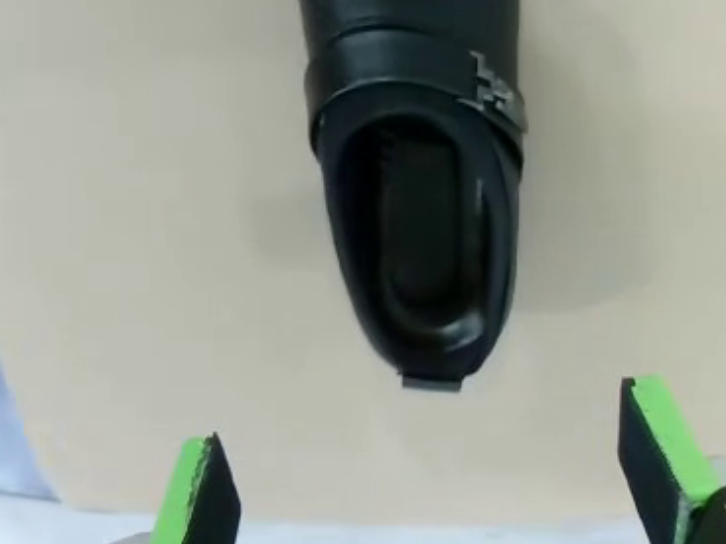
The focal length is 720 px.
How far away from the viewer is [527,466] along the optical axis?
408 millimetres

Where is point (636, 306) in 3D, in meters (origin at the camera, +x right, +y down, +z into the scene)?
(0.144, 0.019, 0.359)

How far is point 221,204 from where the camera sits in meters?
0.359

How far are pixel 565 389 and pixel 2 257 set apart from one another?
13.13 inches

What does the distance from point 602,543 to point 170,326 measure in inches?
61.64

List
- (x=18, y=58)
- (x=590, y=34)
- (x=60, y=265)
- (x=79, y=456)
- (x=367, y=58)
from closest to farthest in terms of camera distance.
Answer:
(x=367, y=58) < (x=590, y=34) < (x=18, y=58) < (x=60, y=265) < (x=79, y=456)

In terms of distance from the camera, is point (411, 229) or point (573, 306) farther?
point (573, 306)

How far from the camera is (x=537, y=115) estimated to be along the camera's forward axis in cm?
32.5

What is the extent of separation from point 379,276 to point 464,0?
0.388 feet

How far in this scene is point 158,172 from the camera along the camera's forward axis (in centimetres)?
35.6

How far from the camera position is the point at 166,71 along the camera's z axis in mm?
334

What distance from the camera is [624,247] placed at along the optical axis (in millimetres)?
347

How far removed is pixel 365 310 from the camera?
0.286 meters

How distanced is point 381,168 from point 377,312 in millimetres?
60

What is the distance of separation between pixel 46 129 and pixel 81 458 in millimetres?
224

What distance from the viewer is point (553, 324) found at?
14.50 inches

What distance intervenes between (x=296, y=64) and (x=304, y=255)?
0.321 ft

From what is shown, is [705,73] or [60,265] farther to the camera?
[60,265]

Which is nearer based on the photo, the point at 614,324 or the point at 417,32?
the point at 417,32

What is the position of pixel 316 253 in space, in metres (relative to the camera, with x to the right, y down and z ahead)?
(-0.023, -0.009, 0.365)

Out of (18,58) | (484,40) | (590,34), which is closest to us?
(484,40)

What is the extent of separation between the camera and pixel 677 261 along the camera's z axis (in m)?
0.346

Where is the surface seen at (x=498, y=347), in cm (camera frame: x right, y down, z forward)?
(7.2, 4.1, 37.6)
